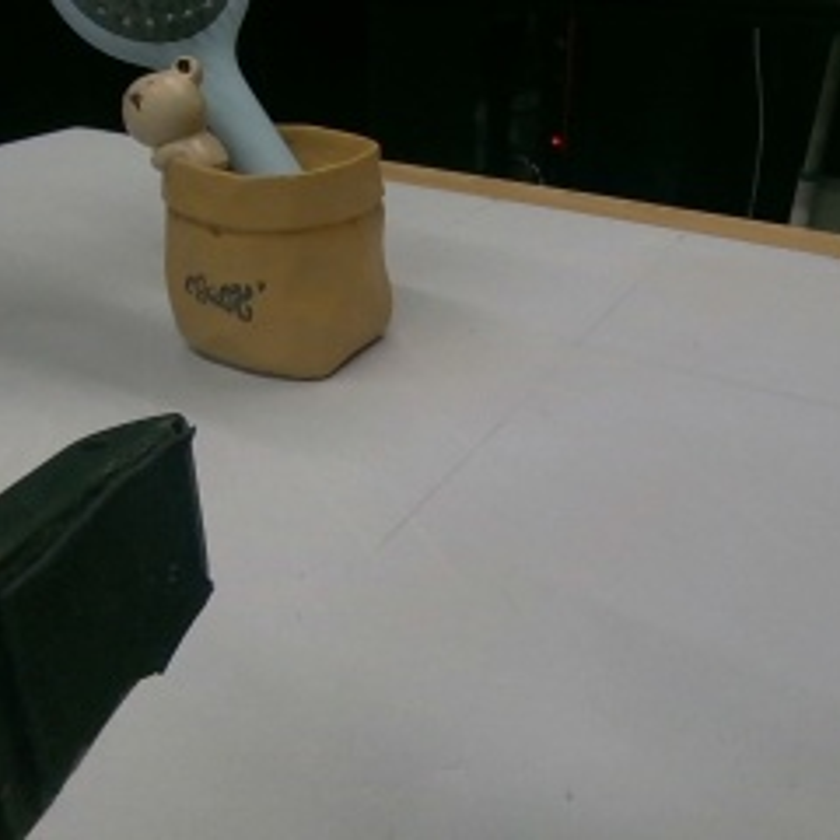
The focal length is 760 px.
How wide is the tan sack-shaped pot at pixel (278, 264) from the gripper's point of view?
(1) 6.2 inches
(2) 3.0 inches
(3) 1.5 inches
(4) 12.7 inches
2

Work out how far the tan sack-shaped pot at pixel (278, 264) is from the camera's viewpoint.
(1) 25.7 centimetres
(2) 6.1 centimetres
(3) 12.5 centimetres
1

